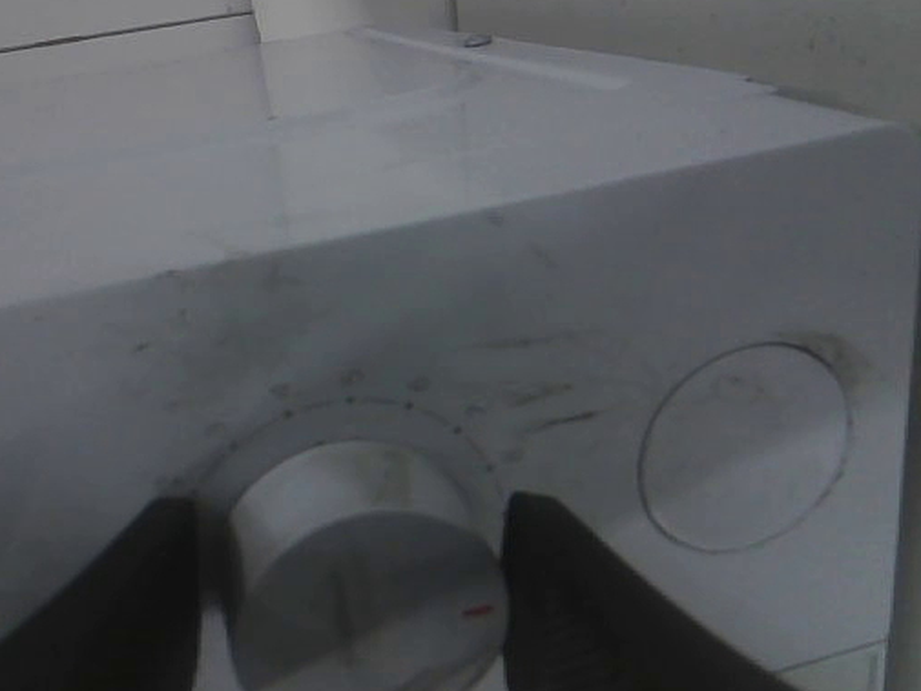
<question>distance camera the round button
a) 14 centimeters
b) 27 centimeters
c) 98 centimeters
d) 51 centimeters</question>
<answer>a</answer>
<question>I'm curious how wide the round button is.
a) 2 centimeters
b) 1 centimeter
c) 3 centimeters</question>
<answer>c</answer>
